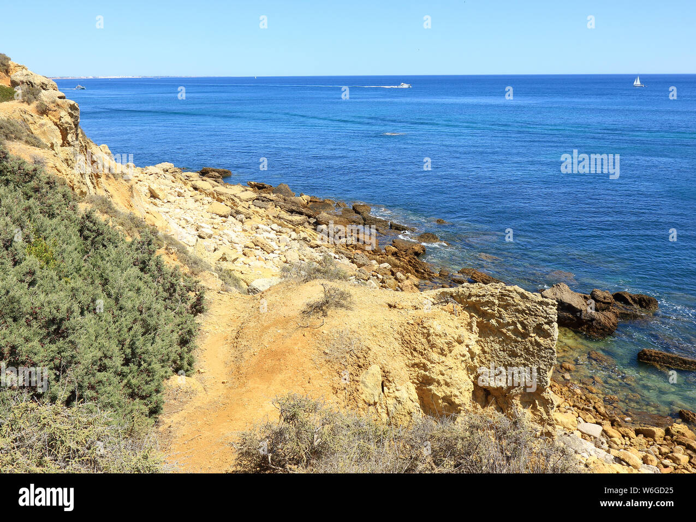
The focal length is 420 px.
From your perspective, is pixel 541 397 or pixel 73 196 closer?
pixel 541 397

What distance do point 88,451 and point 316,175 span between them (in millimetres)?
36149

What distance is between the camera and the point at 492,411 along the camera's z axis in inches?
301

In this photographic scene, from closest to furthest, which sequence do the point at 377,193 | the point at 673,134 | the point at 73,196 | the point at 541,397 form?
1. the point at 541,397
2. the point at 73,196
3. the point at 377,193
4. the point at 673,134

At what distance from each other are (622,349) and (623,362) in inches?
34.9

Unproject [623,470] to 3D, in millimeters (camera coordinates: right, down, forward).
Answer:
(6000, 4576, 9262)

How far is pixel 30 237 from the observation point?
835 centimetres

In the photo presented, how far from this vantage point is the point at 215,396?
8247 millimetres

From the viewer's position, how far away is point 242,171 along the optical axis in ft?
136

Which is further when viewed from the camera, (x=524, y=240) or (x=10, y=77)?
(x=524, y=240)

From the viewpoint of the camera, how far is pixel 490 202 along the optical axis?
31955 mm

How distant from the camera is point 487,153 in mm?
49542

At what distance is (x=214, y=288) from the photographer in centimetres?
1278

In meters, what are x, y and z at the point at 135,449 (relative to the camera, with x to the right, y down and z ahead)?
(-2.79, 2.48, 5.55)

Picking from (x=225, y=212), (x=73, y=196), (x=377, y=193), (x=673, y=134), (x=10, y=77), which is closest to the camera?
(x=73, y=196)

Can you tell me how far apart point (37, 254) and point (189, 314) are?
10.2 ft

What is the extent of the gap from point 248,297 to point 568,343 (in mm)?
12029

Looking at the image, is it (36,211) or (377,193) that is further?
(377,193)

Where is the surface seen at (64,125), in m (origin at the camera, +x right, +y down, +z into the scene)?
(-10.41, -4.98, 15.48)

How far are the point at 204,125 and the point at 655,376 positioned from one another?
74018 mm

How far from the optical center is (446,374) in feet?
26.5

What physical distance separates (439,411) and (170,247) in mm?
9503

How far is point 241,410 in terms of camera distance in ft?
25.2
